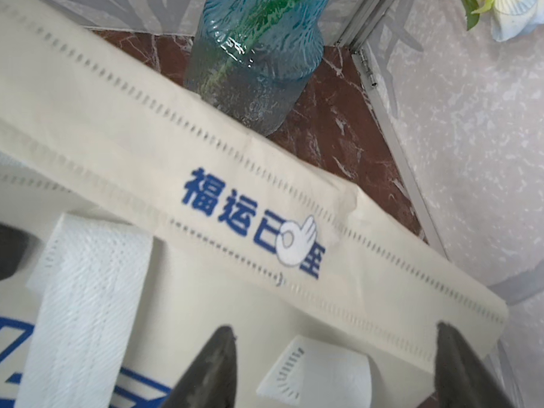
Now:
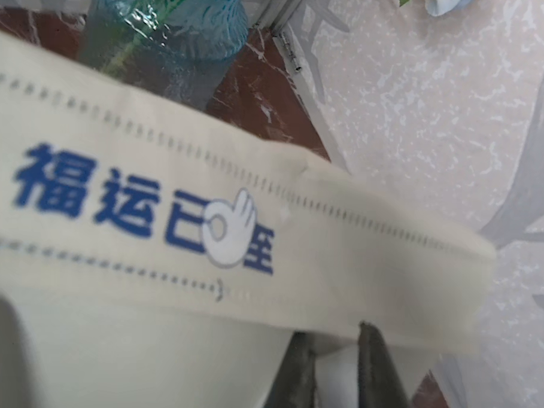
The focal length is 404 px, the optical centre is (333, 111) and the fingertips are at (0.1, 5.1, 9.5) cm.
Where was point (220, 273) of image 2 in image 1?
[282, 269]
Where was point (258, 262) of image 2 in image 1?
[310, 268]
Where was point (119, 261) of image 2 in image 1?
[226, 246]
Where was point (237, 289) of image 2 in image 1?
[291, 282]
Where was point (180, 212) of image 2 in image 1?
[266, 224]
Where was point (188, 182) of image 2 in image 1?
[275, 205]
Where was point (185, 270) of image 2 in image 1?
[261, 261]
